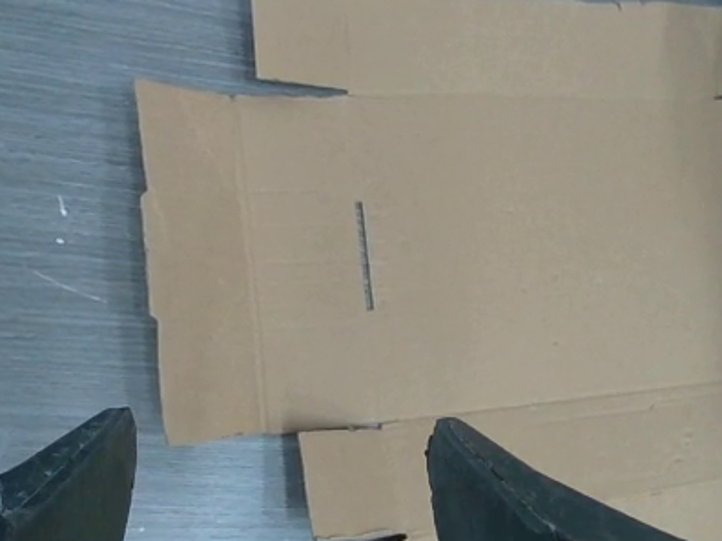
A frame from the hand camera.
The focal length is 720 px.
what's the real distance the surface at column 655, row 142 to the surface at column 433, row 414
(Unit: inches) Just the number.
9.1
Does the surface at column 655, row 142 or the surface at column 310, row 219 sit farther from the camera?
surface at column 655, row 142
Depth reading at the surface at column 702, row 270? (Unit: inches) Just the number.
18.5
Tell me the distance from the camera to the surface at column 449, row 115. (Unit: inches) Just the number.
16.8
How long would a straight line from the surface at column 449, row 115 to the surface at column 310, row 219 be? (Unit: inches) Just the number.
4.2
Please report the distance between the lens and the surface at column 433, row 414. (Unit: inches) Just the number.
15.3
distance the surface at column 132, row 385 and the surface at column 702, row 270
(Unit: inches) Just the number.
14.0
the depth at the surface at column 66, row 39? (Unit: inches) Just the number.
14.1
